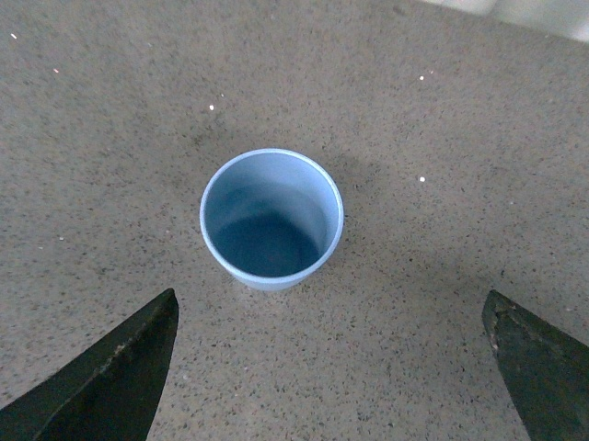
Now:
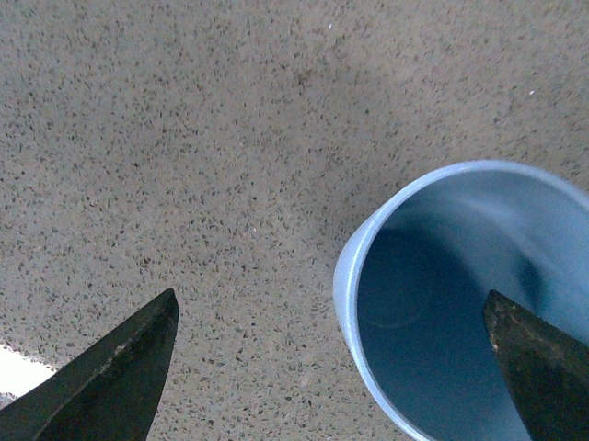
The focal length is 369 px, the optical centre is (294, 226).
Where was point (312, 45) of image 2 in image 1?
[201, 120]
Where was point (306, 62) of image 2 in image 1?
[199, 130]
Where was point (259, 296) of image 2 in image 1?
[184, 279]
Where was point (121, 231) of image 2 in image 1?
[84, 253]
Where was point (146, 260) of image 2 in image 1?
[103, 269]
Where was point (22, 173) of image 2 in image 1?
[9, 226]
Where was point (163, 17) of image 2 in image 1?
[101, 117]
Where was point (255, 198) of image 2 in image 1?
[175, 217]
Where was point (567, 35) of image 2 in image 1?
[359, 94]
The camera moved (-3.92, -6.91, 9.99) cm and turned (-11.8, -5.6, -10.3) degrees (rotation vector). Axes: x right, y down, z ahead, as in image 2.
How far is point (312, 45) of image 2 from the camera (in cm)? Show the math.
In image 1: (201, 120)
Lens distortion: small
With the camera's turn undone = (201, 120) rotated by (11.8, 5.6, 10.3) degrees = (261, 21)
Parallax in x = 261 - 312 = -51 px
Pixels from centre = 261 - 294 = -33 px
Depth = (focal length * move right - pixels from centre * move ahead) / parallax = (369 * (-3.92) - (-33) * 9.99) / (-51) = (-1446.48 - (-329.67)) / (-51) = -1116.81 / (-51) = 21.9 cm
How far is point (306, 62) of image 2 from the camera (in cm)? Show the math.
In image 1: (199, 130)
Lens distortion: small
With the camera's turn undone = (199, 130) rotated by (11.8, 5.6, 10.3) degrees = (257, 32)
Parallax in x = 257 - 306 = -49 px
Pixels from centre = 257 - 294 = -37 px
Depth = (focal length * move right - pixels from centre * move ahead) / parallax = (369 * (-3.92) - (-37) * 9.99) / (-49) = (-1446.48 - (-369.63)) / (-49) = -1076.85 / (-49) = 22.0 cm
